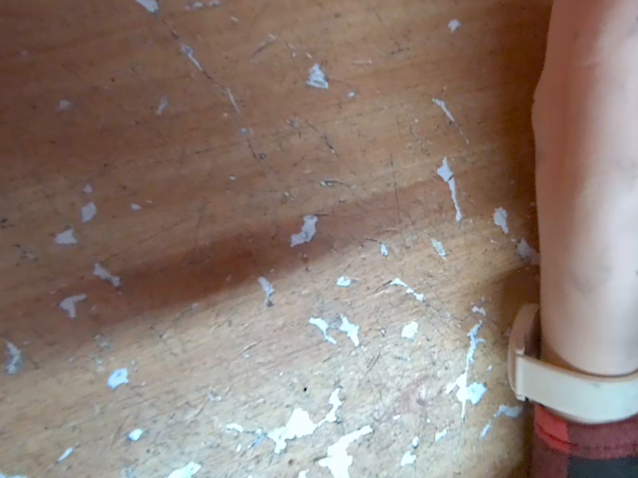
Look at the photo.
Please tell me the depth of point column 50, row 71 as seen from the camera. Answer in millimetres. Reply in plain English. Roughly 137 millimeters from the viewpoint.
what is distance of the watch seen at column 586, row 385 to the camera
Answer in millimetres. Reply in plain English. 142 millimeters or so.
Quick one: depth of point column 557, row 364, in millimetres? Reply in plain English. Its depth is about 150 millimeters.
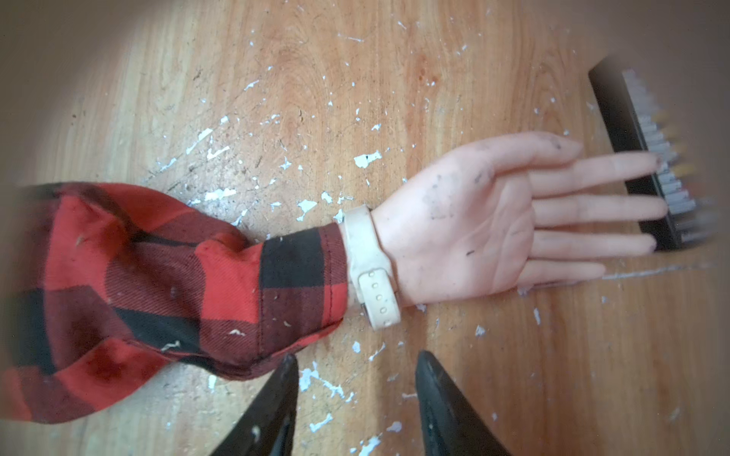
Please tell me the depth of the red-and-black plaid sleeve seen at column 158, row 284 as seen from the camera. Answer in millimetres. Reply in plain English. Roughly 112 millimeters from the viewpoint.
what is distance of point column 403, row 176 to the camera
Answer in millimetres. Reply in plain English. 188 millimeters or so.
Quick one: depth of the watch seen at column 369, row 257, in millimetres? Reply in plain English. Its depth is about 125 millimeters.
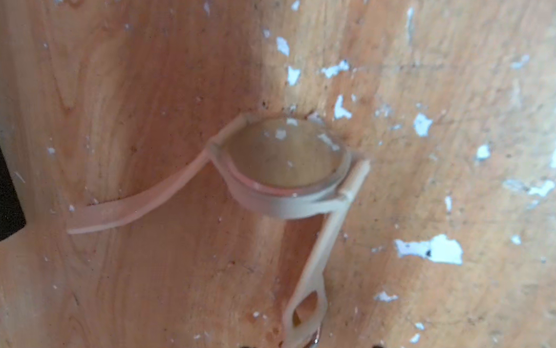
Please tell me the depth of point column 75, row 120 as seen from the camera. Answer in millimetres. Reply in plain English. Roughly 149 millimeters from the viewpoint.
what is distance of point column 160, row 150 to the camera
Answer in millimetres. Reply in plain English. 136 millimeters or so.
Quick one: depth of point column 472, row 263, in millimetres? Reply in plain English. Its depth is about 101 millimeters.
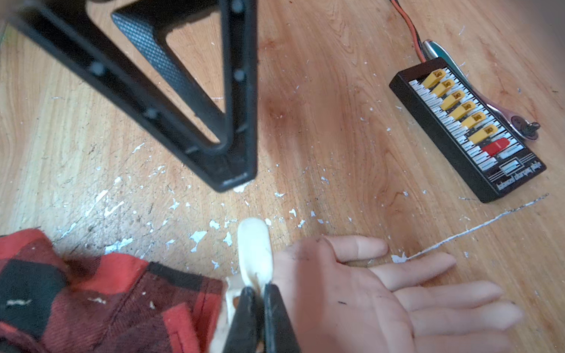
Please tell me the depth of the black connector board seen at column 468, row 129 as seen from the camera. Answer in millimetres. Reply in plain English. Roughly 259 millimeters from the viewpoint.
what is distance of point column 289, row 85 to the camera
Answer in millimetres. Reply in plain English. 270 millimeters or so.
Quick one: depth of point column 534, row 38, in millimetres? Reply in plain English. Its depth is about 369 millimeters.
